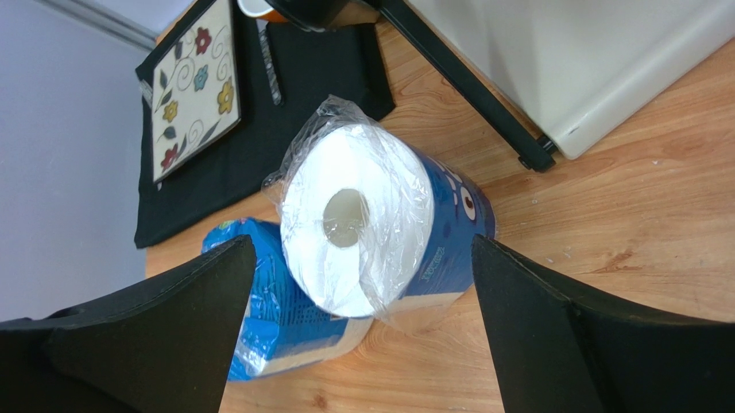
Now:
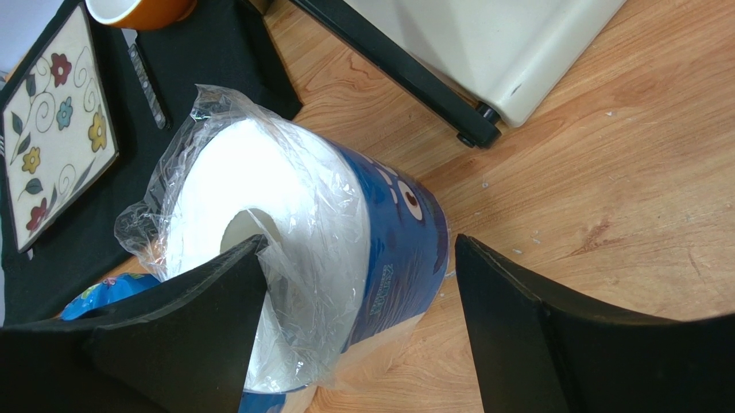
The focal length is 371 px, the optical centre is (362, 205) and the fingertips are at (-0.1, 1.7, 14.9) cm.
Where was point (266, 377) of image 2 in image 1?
[340, 302]
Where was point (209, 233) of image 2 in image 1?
[318, 200]
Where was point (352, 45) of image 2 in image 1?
[442, 74]
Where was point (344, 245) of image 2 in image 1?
[413, 227]
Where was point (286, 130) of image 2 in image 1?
[386, 138]
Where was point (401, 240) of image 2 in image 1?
[454, 232]
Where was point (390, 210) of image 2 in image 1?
[450, 208]
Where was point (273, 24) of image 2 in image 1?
[382, 32]
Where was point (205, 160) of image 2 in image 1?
[323, 149]
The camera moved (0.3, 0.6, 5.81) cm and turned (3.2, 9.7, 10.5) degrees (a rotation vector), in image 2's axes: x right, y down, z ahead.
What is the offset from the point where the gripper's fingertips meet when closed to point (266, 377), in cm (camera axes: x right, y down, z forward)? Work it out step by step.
Match in image 1: (340, 302)
Lens distortion: small
With the camera's turn undone = (340, 302) rotated by (-3.2, -9.7, -10.5) degrees = (296, 335)
Parallax in y = 335 - 377 = -42 px
Pixels from centre = 335 - 205 = 130 px
Depth = (focal length · move down - pixels from centre · move ahead) / parallax = (371 · 0.6 - 130 · 5.81) / (-42) = (222.6 - 755.3) / (-42) = -532.7 / (-42) = 12.7 cm
Right of the camera = (x - centre x) · depth / focal length = (266 - 362) · 12.7 / 371 = -3.3 cm
Down from the camera = (y - centre y) · depth / focal length = (377 - 205) · 12.7 / 371 = 5.9 cm
Offset = (right, down, depth) - fingertips = (-3.3, 5.9, 12.7) - (-0.1, 1.7, 14.9) = (-3.2, 4.2, -2.2) cm
Would closing now pinch that exact spot? maybe
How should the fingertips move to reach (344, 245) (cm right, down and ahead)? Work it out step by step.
Match in image 1: (413, 227)
Lens distortion: small, but the point shifts too little to triangulate reliably
Depth by eye ≈ 12.3 cm
Right of the camera = (x - centre x) · depth / focal length = (344 - 362) · 12.3 / 371 = -0.6 cm
Down from the camera = (y - centre y) · depth / focal length = (245 - 205) · 12.3 / 371 = 1.3 cm
Offset = (right, down, depth) - fingertips = (-0.6, 1.3, 12.3) - (-0.1, 1.7, 14.9) = (-0.5, -0.4, -2.6) cm
Would closing now pinch that exact spot? no
